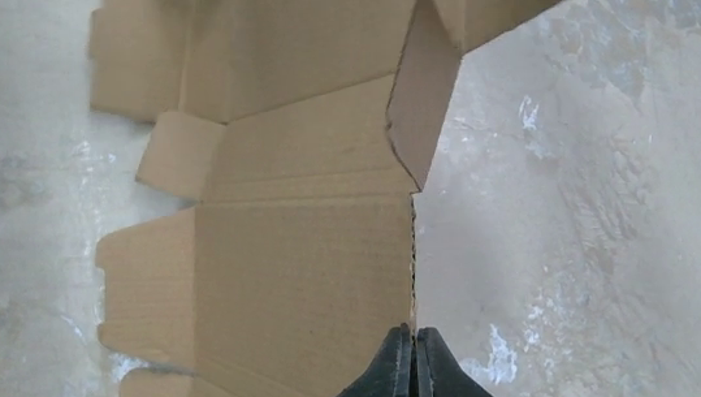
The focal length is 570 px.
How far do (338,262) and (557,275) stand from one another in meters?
0.186

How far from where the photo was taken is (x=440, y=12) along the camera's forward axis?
0.180 meters

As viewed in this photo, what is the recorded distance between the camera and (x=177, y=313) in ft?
0.991

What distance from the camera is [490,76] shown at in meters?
0.374

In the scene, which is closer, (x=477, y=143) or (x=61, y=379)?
(x=61, y=379)

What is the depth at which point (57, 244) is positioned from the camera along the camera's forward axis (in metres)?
0.341

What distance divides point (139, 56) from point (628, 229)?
0.318 meters

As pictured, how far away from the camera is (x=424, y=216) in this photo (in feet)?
1.126

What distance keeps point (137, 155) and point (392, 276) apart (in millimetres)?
236

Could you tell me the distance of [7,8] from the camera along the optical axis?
0.393 meters

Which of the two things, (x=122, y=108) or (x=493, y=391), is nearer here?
(x=493, y=391)

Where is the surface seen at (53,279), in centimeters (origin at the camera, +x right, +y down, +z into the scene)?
(-16.3, 4.5, 33.4)

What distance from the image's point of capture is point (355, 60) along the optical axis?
21.9cm

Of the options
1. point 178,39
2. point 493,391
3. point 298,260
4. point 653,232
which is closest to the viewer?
point 298,260

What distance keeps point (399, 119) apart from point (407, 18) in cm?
4.0

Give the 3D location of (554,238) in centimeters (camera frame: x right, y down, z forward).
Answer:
(12.7, 2.5, 33.7)

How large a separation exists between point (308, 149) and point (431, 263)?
0.132m

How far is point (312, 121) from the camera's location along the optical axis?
237 mm

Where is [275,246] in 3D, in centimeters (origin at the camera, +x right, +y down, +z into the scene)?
(-3.0, 2.0, 23.5)

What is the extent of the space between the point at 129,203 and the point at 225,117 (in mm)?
79

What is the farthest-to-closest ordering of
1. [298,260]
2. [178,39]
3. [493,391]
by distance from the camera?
[178,39] > [493,391] > [298,260]

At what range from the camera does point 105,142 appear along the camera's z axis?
0.361 meters

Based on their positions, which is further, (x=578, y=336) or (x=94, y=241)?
(x=94, y=241)
